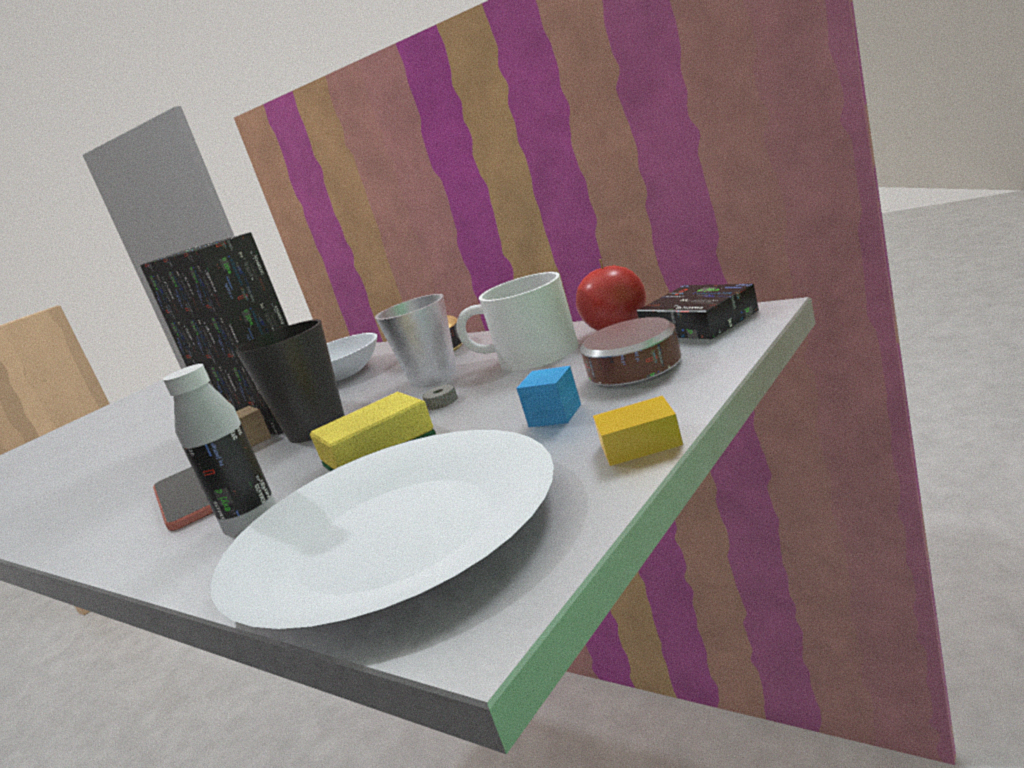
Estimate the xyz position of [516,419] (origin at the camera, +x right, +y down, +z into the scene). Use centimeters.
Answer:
(0.4, 3.0, 64.4)

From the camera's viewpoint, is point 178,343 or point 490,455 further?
point 178,343

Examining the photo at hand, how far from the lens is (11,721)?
83.02 inches

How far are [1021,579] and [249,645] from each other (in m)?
1.594

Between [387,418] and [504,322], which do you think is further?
[504,322]

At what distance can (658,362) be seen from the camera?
63.0 cm

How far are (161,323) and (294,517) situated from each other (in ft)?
12.351

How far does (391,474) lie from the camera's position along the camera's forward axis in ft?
1.916

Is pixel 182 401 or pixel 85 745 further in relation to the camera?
pixel 85 745

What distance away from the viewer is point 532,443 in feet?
1.751

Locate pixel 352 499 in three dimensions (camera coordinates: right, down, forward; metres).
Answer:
(-0.121, 0.087, 0.568)

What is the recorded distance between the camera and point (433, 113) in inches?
47.64

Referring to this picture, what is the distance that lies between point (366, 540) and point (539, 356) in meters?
0.313

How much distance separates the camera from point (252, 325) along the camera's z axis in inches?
30.78

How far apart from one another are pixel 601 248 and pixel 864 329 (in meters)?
0.387

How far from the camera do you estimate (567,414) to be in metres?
0.603

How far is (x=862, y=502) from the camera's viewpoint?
3.546 feet
